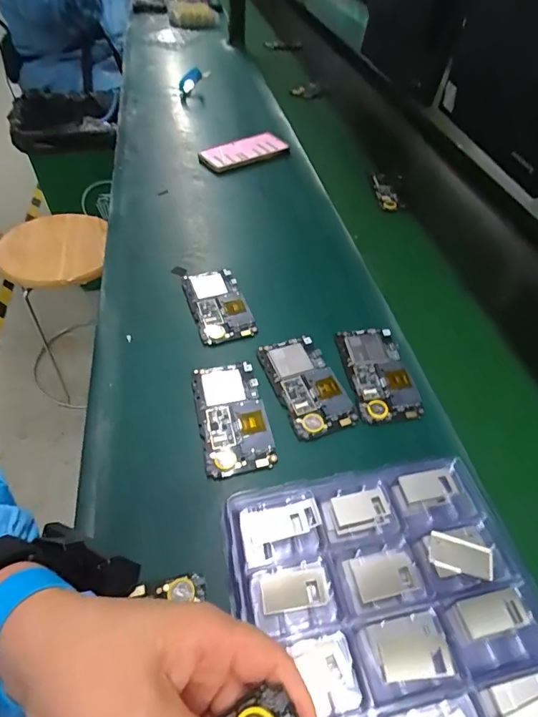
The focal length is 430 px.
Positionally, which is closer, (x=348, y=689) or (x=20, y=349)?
(x=348, y=689)

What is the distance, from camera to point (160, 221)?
2.039 feet

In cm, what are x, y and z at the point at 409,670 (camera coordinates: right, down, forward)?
(8.9, 19.8, 27.5)

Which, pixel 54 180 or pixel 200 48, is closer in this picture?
pixel 200 48

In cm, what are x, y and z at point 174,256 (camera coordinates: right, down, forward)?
(-13.1, -14.1, 60.0)

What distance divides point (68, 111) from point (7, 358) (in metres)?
0.844

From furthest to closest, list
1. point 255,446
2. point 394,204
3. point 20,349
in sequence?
point 20,349 > point 394,204 > point 255,446

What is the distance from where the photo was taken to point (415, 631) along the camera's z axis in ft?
0.944

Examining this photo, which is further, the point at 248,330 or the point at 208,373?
the point at 248,330

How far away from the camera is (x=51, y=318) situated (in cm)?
141.2

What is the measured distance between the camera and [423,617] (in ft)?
0.960

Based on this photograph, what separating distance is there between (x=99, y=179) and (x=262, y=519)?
49.19 inches

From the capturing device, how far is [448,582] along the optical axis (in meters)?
0.308

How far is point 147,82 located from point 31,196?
923 mm

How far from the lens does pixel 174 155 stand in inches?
33.01

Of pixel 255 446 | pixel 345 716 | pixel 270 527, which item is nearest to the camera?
pixel 345 716

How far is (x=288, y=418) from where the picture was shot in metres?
0.435

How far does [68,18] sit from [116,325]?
1.293m

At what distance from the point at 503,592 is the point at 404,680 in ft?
0.306

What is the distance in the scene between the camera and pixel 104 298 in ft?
1.789

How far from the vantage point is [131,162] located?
0.810 metres

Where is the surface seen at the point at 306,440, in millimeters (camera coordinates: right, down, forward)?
(36, 79, 419)

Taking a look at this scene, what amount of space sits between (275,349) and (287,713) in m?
0.347
